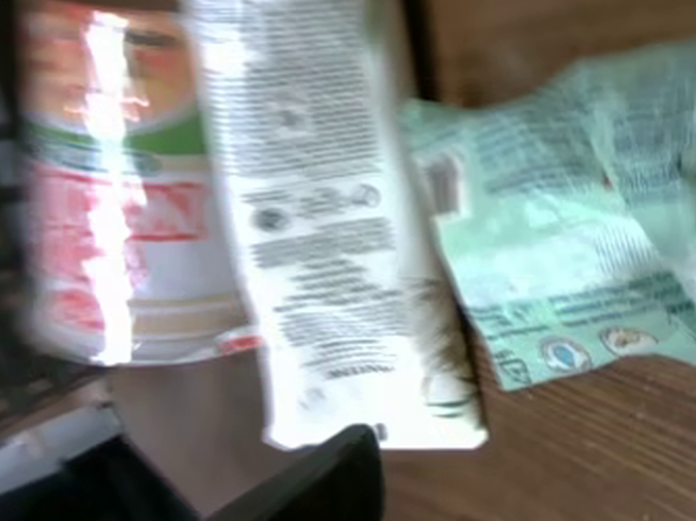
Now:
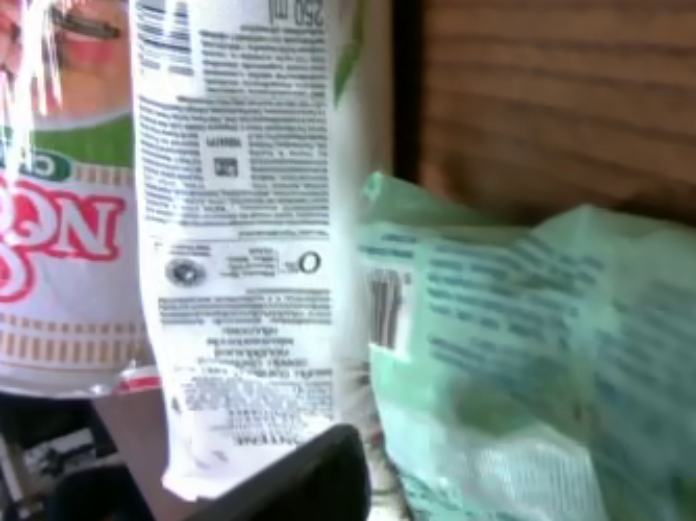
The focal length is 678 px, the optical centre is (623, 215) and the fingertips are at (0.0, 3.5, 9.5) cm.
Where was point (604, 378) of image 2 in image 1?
[620, 136]
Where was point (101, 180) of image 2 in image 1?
[184, 169]
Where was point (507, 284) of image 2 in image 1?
[535, 116]
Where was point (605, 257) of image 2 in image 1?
[603, 75]
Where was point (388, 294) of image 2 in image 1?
[443, 173]
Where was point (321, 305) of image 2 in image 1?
[382, 232]
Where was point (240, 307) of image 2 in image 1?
[316, 243]
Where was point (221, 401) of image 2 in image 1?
[314, 335]
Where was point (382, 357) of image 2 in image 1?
[449, 225]
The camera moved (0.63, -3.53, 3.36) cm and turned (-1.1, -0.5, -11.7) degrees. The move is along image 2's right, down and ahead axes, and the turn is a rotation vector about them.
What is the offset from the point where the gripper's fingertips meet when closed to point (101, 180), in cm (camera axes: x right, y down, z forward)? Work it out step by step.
Same point in image 1: (184, 169)
Lens distortion: small
With the camera's turn undone = (184, 169) rotated by (1.1, 0.5, 11.7) degrees = (211, 69)
Shift in y = 69 - 180 = -111 px
Pixels from centre = 69 - 215 = -146 px
Depth = (focal length × move down - pixels from centre × move ahead) / shift = (678 × (-3.53) - (-146) × 3.36) / (-111) = (-2393.34 - (-490.56)) / (-111) = -1902.78 / (-111) = 17.1 cm
Right of the camera = (x - centre x) × depth / focal length = (101 - 623) × 17.1 / 678 = -13.2 cm
Down from the camera = (y - centre y) × depth / focal length = (180 - 215) × 17.1 / 678 = -0.9 cm
Offset = (right, down, depth) - fingertips = (-13.2, -0.9, 17.1) - (0.0, 3.5, 9.5) = (-13.2, -4.4, 7.6) cm
Between the fingers? no
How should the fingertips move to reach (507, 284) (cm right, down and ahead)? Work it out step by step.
Same point in image 1: (535, 116)
Lens distortion: small
With the camera's turn undone = (535, 116) rotated by (1.1, 0.5, 11.7) degrees = (564, 88)
Shift in y = 88 - 284 = -196 px
Pixels from centre = 88 - 215 = -127 px
Depth = (focal length × move down - pixels from centre × move ahead) / shift = (678 × (-3.53) - (-127) × 3.36) / (-196) = (-2393.34 - (-426.72)) / (-196) = -1966.62 / (-196) = 10.0 cm
Right of the camera = (x - centre x) × depth / focal length = (507 - 623) × 10.0 / 678 = -1.7 cm
Down from the camera = (y - centre y) × depth / focal length = (284 - 215) × 10.0 / 678 = 1.0 cm
Offset = (right, down, depth) - fingertips = (-1.7, 1.0, 10.0) - (0.0, 3.5, 9.5) = (-1.7, -2.5, 0.5) cm
Between the fingers? no
